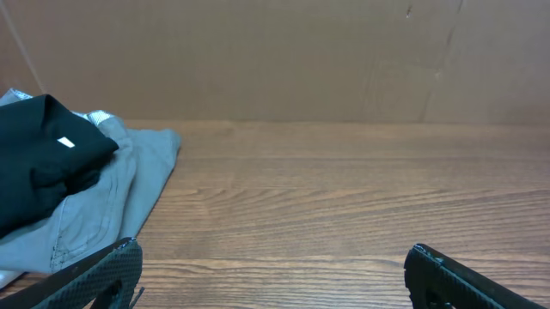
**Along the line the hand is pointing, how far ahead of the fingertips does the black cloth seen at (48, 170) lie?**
17.5 centimeters or so.

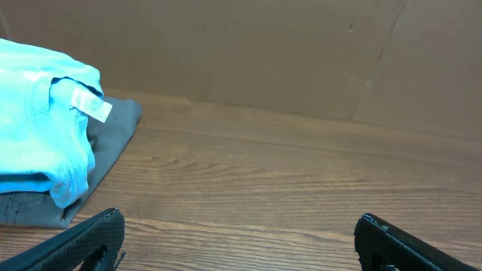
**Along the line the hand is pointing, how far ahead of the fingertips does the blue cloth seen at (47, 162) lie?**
12.3 centimeters or so.

